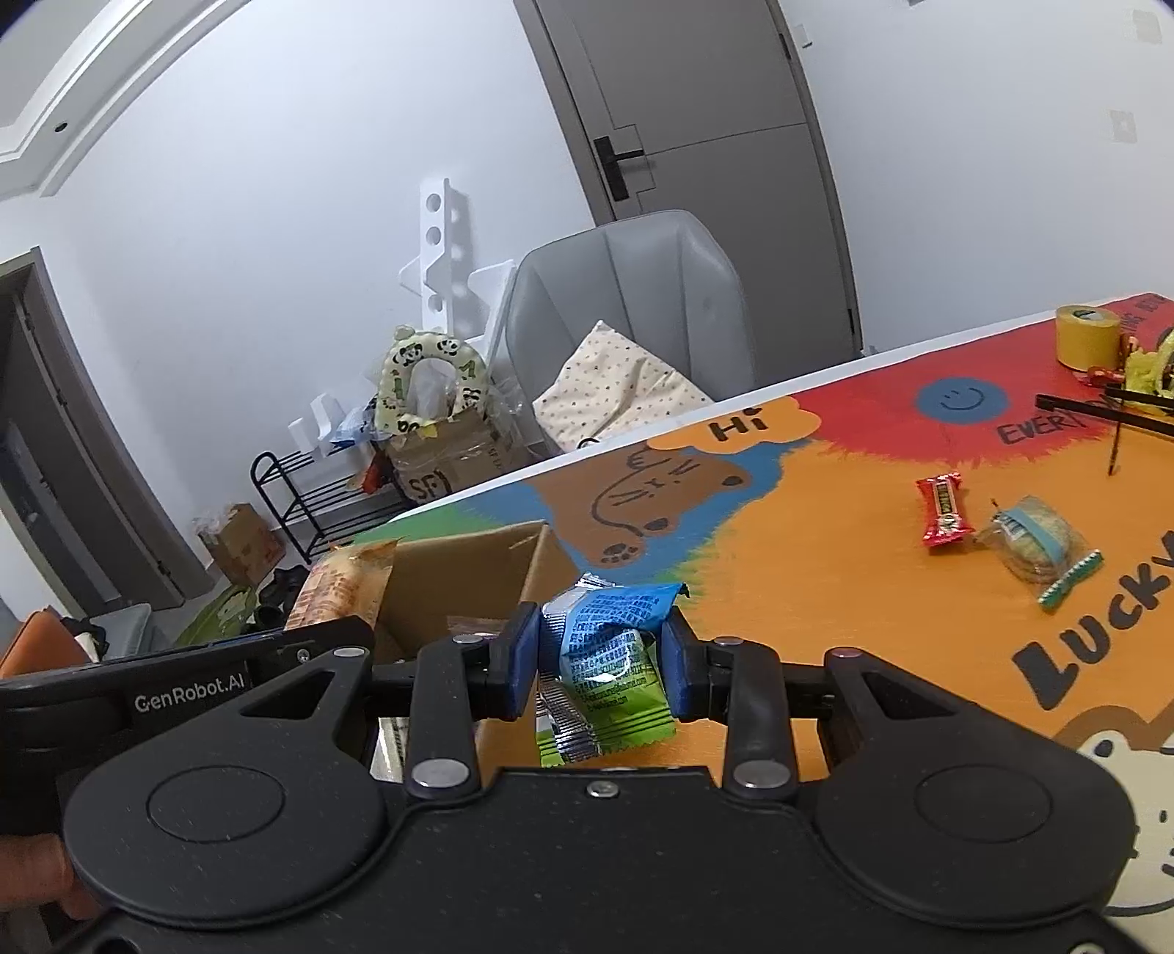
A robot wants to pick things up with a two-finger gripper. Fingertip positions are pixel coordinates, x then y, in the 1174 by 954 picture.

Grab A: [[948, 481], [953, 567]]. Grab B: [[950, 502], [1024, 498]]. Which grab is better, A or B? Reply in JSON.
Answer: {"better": "A", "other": "finger_hits_object"}

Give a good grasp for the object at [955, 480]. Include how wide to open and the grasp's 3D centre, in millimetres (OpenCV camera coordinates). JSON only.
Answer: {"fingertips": [[901, 495], [977, 491]], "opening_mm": 57, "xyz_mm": [235, 5, 330]}

